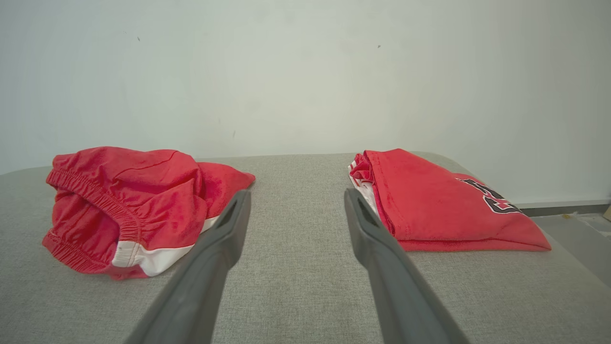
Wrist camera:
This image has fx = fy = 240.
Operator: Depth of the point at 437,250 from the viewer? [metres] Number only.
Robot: 0.250
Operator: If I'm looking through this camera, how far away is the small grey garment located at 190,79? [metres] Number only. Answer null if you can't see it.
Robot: null
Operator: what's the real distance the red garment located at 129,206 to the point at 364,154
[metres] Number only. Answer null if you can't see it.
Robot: 0.312
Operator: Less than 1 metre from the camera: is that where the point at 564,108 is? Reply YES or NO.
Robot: YES
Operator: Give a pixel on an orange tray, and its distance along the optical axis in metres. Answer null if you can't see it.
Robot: null
